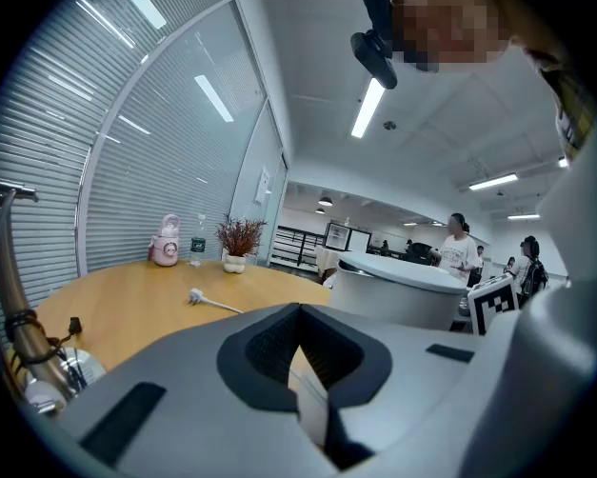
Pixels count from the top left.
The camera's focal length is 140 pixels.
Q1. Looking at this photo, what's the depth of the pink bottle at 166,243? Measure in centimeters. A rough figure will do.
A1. Around 44 cm.

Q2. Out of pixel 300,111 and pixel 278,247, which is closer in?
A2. Pixel 300,111.

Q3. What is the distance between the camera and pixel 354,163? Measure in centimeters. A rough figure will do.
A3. Around 320 cm.

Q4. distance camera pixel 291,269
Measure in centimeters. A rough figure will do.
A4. Around 339 cm.

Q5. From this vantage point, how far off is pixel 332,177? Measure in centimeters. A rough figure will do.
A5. Around 324 cm.

